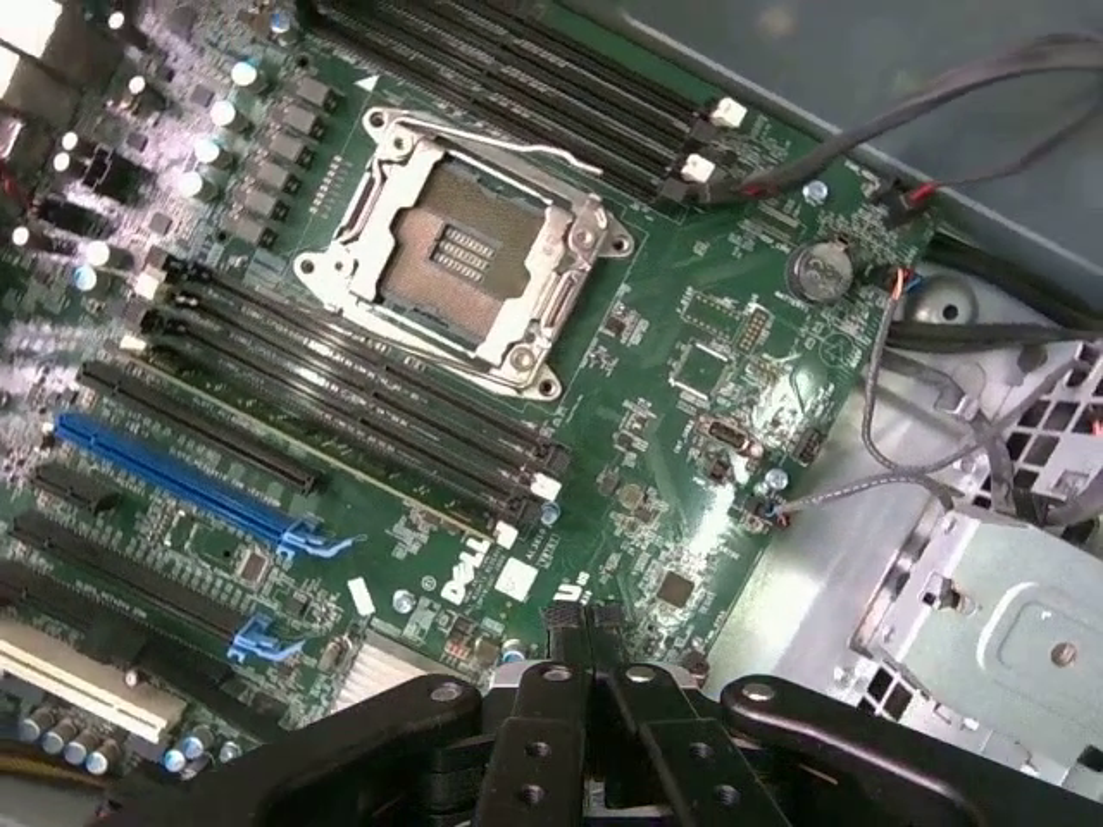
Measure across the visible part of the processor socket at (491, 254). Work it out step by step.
Physical span ≈ 8.3 cm
Endpoints: (358, 190), (577, 296)
Span in the image = √((577 − 358)² + (296 − 190)²) = 243 px
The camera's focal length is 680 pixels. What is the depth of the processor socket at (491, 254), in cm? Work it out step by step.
Distance = focal length × physical span ÷ span in the image = 680 × 8.3 ÷ 243 = 23.2 cm
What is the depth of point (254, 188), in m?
0.233
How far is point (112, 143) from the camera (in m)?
0.235
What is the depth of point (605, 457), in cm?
24.2
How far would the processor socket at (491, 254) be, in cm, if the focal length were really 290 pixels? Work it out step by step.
Distance = focal length × physical span ÷ span in the image = 290 × 8.3 ÷ 243 = 9.9 cm
